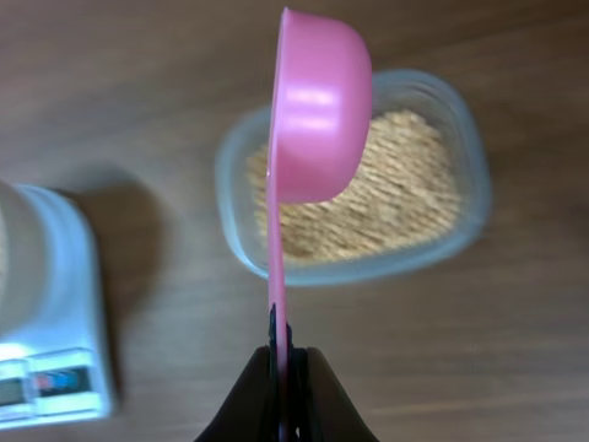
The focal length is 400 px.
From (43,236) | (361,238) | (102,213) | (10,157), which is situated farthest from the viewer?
(10,157)

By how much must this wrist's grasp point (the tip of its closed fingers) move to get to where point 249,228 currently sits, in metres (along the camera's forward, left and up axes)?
(0.173, 0.029, 0.029)

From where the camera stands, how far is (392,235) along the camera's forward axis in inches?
10.52

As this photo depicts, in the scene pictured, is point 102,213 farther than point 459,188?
Yes

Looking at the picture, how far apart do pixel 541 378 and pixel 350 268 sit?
159 millimetres

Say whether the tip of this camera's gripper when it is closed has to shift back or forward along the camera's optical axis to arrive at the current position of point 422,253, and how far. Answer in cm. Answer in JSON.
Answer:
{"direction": "forward", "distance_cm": 13.4}

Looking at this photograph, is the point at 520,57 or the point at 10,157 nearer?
the point at 520,57

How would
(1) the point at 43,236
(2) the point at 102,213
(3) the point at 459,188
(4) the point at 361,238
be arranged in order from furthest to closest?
(2) the point at 102,213 > (1) the point at 43,236 > (4) the point at 361,238 > (3) the point at 459,188

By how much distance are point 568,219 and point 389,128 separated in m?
0.14

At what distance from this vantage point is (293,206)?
295 mm

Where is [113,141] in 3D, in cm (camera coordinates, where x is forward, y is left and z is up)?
(38.0, 17.5, 7.6)

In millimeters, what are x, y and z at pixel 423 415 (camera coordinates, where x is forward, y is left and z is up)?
(286, -93, -140)

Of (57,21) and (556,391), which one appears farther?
(57,21)

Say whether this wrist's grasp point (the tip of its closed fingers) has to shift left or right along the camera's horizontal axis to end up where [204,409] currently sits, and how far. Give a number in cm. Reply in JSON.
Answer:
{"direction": "left", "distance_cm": 7.3}

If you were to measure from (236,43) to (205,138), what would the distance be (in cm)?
9.0

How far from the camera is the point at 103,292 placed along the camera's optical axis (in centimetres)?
36.5

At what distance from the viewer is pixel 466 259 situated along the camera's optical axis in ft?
0.95

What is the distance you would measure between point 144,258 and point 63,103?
18.9 centimetres

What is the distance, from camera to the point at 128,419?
1.133 feet

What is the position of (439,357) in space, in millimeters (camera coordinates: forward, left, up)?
(288, -105, -99)

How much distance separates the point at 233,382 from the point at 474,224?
0.22m

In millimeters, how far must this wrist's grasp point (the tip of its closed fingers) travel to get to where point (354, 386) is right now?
229

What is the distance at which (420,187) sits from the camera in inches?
10.58

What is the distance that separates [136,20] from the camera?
38.9cm

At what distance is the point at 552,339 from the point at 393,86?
20.2 centimetres

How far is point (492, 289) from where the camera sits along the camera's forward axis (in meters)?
0.28

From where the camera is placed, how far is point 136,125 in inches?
14.78
